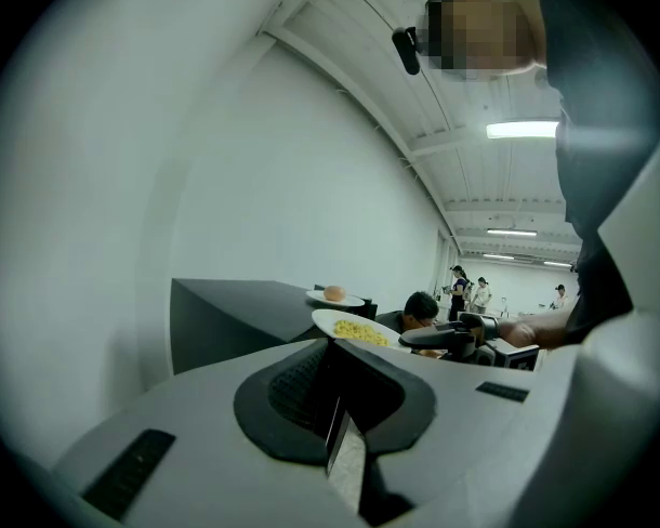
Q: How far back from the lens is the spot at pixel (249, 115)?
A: 24.6 inches
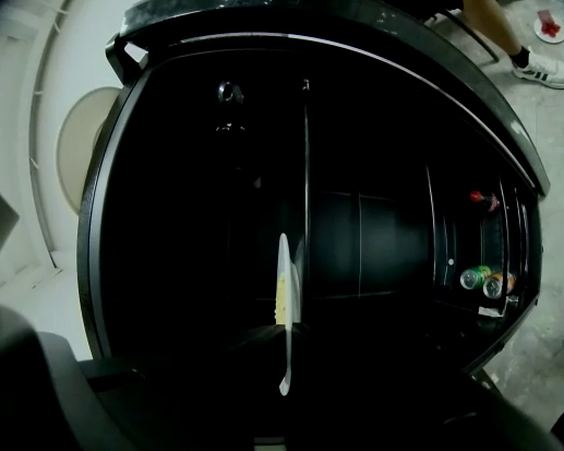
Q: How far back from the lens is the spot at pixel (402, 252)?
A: 16.0 inches
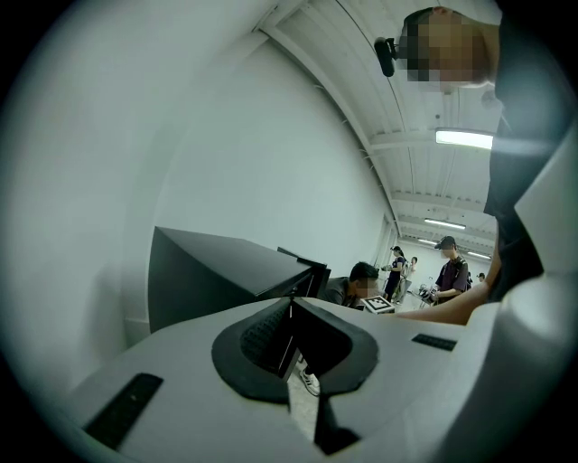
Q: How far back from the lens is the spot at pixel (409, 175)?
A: 82.2 inches
